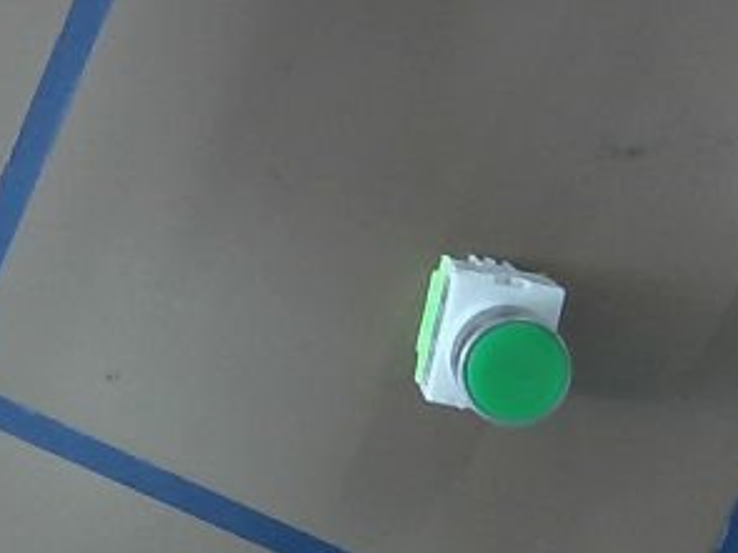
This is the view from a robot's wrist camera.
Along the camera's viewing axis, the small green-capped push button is 11.2in out.
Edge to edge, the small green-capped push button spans 1.0in.
